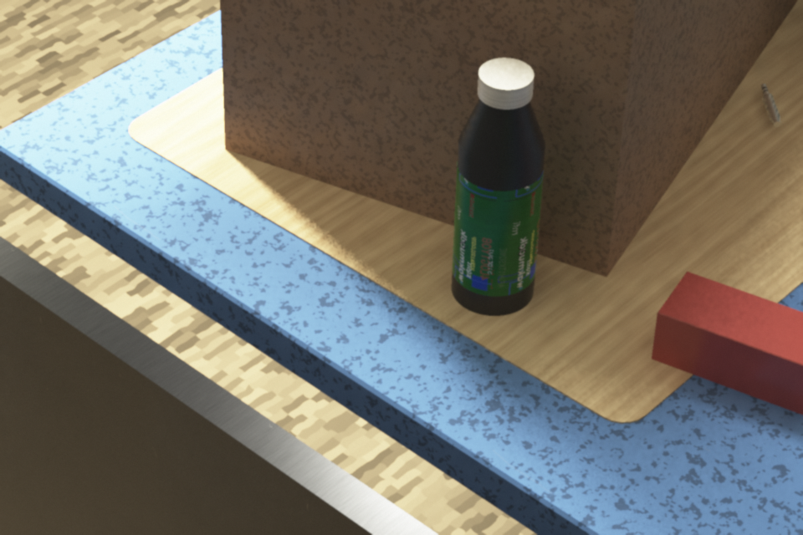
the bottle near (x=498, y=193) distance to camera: 1.24 m
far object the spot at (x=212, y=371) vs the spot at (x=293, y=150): the spot at (x=212, y=371)
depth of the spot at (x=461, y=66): 1.29 m
